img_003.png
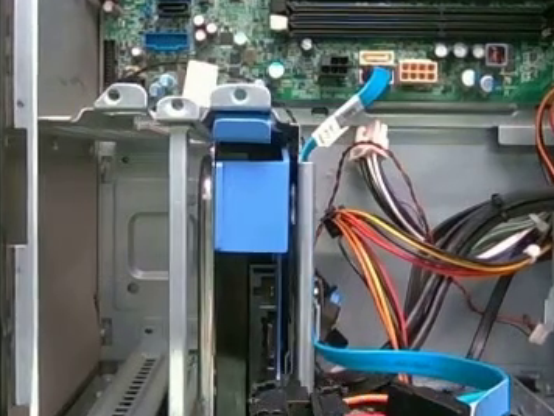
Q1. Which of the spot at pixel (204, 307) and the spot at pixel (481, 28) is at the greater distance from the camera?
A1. spot at pixel (481, 28)

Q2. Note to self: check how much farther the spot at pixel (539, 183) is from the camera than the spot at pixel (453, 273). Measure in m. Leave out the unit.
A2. 0.067

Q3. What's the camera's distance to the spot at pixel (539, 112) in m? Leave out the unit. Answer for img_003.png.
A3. 0.304

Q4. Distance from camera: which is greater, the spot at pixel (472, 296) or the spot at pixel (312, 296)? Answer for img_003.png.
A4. spot at pixel (472, 296)

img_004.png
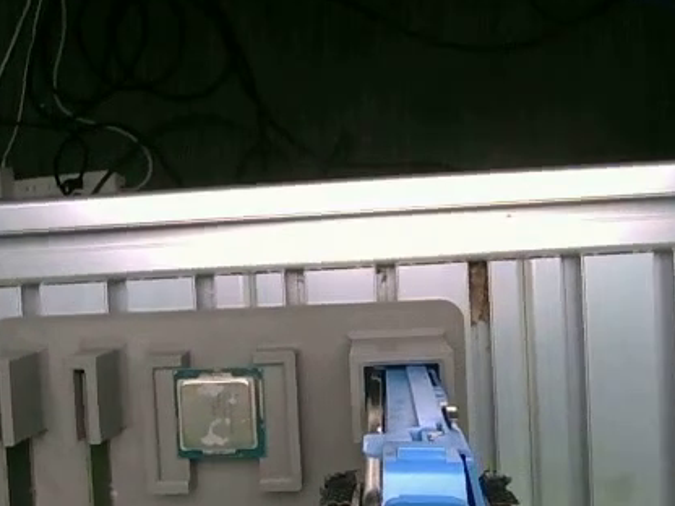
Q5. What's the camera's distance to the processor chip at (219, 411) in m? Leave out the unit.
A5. 0.264

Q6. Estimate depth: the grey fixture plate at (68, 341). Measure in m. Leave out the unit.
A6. 0.278

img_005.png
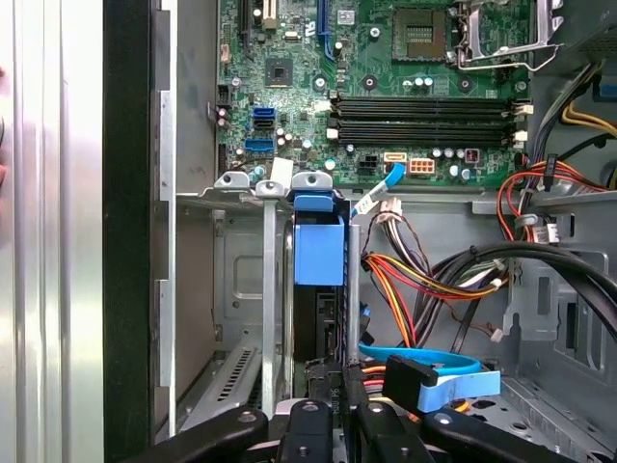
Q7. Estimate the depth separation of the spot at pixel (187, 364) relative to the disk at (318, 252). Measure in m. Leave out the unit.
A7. 0.066

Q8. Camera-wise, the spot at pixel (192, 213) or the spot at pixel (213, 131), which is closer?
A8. spot at pixel (192, 213)

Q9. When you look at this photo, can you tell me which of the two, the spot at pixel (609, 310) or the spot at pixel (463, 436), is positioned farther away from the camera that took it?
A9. spot at pixel (609, 310)

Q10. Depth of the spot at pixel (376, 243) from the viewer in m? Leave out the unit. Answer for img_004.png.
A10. 0.279

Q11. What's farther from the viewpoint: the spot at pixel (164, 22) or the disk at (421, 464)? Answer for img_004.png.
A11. spot at pixel (164, 22)

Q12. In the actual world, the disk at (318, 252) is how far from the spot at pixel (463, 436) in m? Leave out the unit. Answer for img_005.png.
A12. 0.089

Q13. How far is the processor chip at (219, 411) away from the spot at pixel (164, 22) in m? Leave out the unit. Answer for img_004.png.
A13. 1.008

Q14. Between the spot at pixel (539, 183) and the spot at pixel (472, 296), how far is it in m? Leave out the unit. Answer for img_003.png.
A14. 0.070

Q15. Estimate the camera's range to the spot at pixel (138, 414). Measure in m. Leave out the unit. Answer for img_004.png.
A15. 0.275

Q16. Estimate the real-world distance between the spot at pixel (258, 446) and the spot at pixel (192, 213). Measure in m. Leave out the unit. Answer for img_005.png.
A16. 0.180

